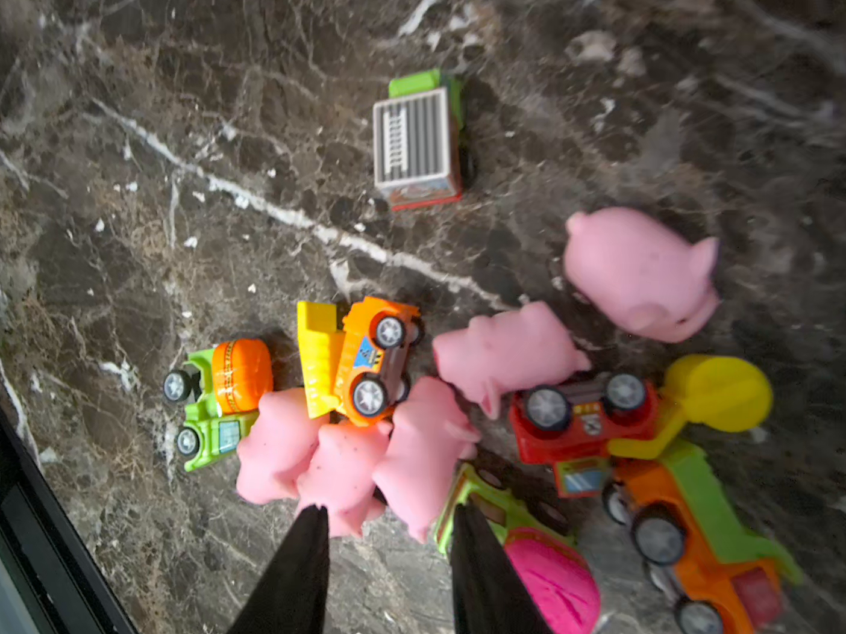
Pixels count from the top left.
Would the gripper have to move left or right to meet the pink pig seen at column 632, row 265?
Right.

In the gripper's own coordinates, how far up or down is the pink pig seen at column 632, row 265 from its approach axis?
Up 4 cm.

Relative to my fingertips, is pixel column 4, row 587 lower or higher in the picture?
Lower.

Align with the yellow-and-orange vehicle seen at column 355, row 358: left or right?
Left.

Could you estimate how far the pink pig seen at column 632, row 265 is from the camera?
12 cm.

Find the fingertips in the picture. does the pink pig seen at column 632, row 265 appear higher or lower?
Higher.

